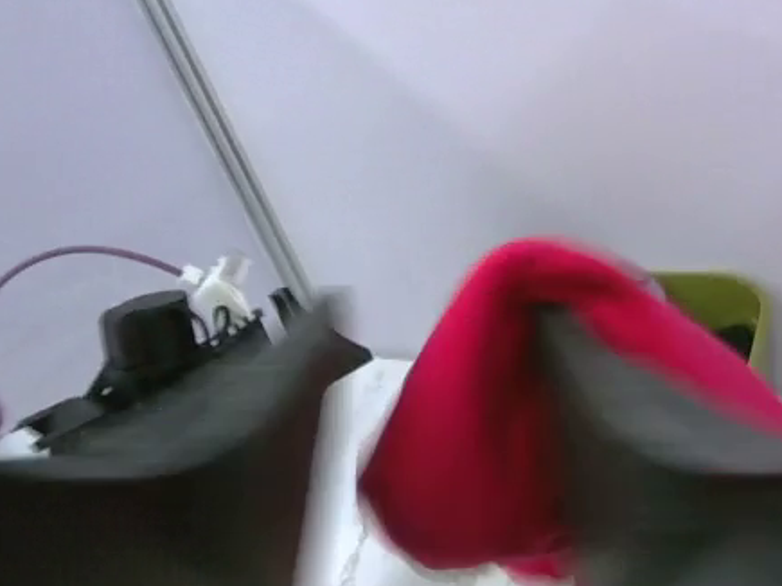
Question: What's the distance between the gripper's fingertips and the red cloth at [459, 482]?
Answer: 1.4 inches

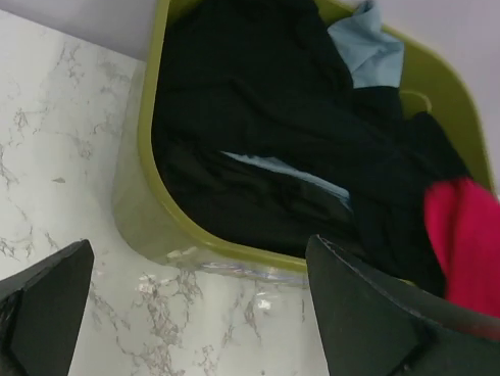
Question: What's the distance between the gripper's fingertips and the red cloth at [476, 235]?
Answer: 9.4 inches

